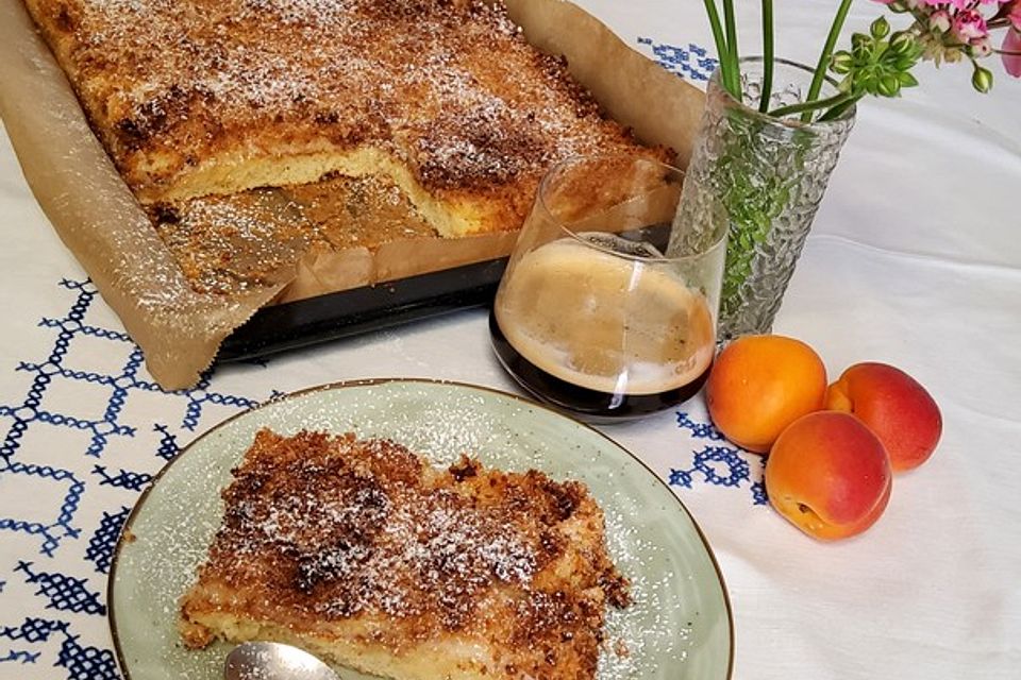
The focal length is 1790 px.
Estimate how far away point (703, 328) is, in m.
0.683
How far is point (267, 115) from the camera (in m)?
0.823
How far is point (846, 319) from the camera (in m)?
0.784
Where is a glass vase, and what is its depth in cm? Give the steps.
Pixel: (760, 187)
Edges: (737, 336), (777, 60)
Span in pixels = sqrt((777 - 737)^2 + (336 - 60)^2) = 279 px
Actual span ≈ 11.0 cm
Depth = focal length * actual span / span in pixels = 1790 * 11.0 / 279 = 70.6 cm
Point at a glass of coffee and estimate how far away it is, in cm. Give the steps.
Pixel: (611, 291)
Edges: (591, 421), (632, 157)
Span in pixels = sqrt((632 - 591)^2 + (421 - 157)^2) = 267 px
Actual span ≈ 10.2 cm
Depth = focal length * actual span / span in pixels = 1790 * 10.2 / 267 = 68.4 cm
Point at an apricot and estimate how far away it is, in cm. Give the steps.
Pixel: (829, 475)
Edges: (792, 423), (866, 528)
Span in pixels = sqrt((866 - 792)^2 + (528 - 423)^2) = 128 px
Actual span ≈ 4.7 cm
Depth = focal length * actual span / span in pixels = 1790 * 4.7 / 128 = 65.7 cm
